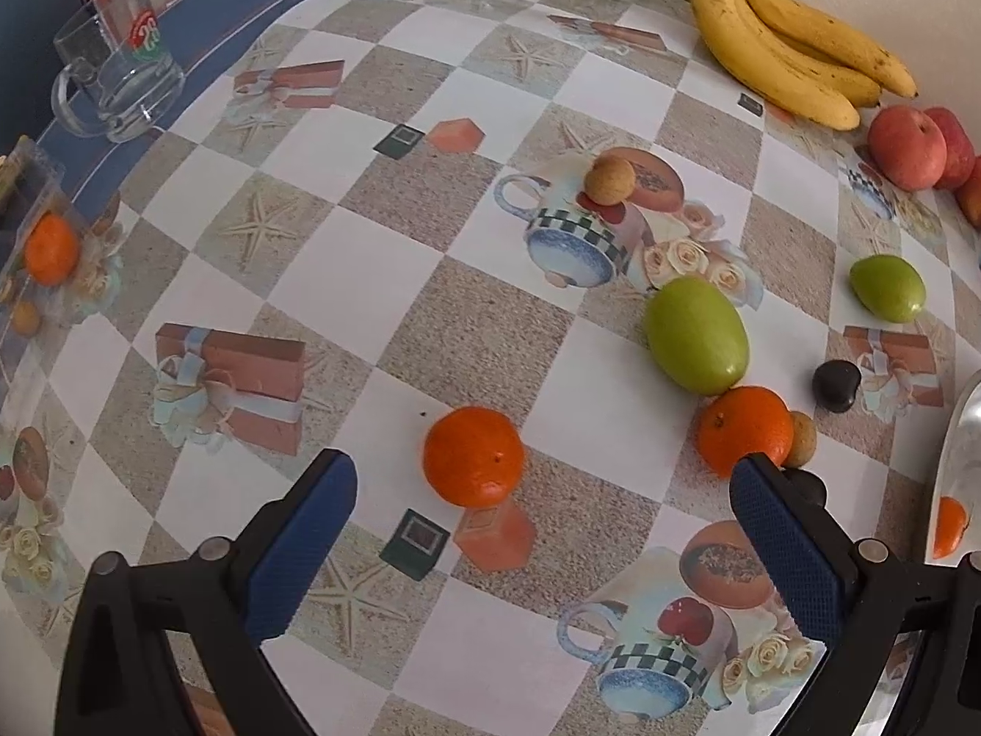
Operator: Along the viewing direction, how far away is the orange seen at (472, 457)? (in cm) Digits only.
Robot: 14.2
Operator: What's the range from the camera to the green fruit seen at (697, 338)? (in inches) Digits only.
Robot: 6.5
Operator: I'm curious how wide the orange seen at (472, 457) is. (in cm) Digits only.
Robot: 3.4
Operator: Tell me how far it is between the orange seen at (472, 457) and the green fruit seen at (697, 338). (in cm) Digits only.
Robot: 9.4
